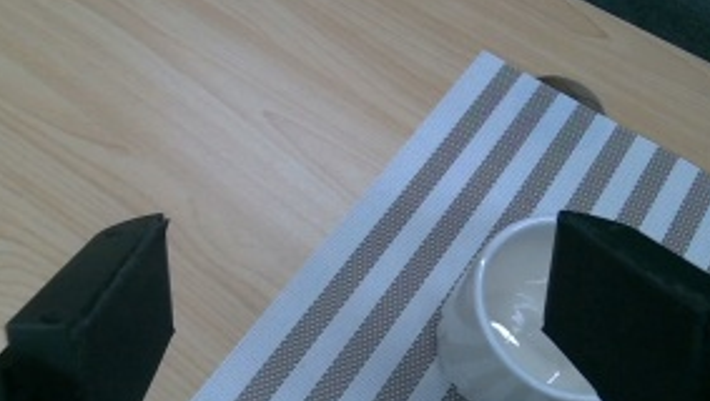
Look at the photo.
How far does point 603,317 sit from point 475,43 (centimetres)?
26 cm
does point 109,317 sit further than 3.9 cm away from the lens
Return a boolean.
true
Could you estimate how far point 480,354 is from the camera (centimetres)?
18 cm
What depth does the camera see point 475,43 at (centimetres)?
32 cm
